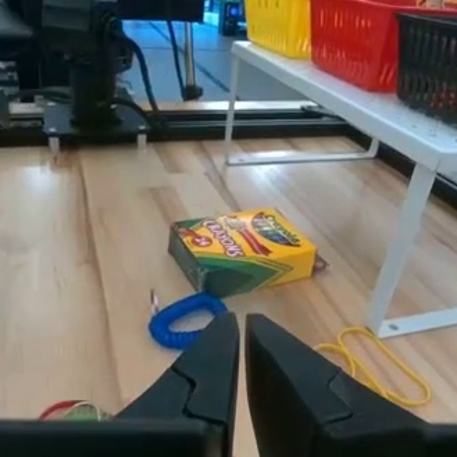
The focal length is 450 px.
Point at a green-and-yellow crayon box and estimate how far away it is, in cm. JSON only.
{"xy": [241, 252], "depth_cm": 33.9}
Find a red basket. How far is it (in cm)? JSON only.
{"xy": [354, 28], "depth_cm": 32.8}
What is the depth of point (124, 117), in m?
0.583
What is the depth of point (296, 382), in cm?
6.9
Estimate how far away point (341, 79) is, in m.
0.357
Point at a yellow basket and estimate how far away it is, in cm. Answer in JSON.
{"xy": [281, 36], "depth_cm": 42.2}
